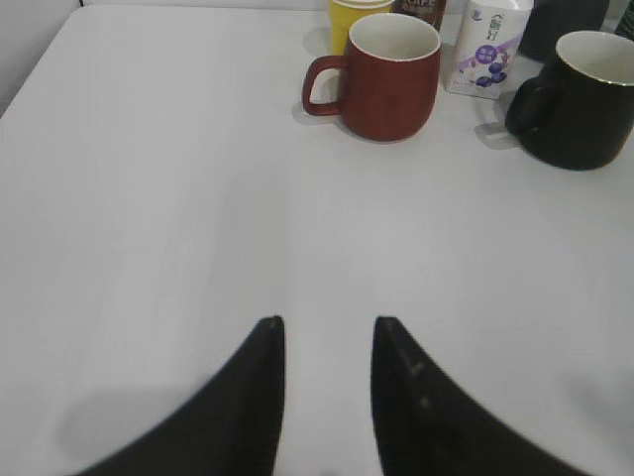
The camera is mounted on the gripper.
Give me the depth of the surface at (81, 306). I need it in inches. It's 12.6 inches away.
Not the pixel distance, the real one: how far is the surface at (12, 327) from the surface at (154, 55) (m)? 0.326 metres or so.
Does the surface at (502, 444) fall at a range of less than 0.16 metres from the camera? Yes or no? Yes.
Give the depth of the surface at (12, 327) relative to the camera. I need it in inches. Looks like 12.2 inches.
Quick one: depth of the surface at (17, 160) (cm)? It's roughly 41.0 centimetres from the lens.
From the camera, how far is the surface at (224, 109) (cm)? Depth: 46.6 centimetres.
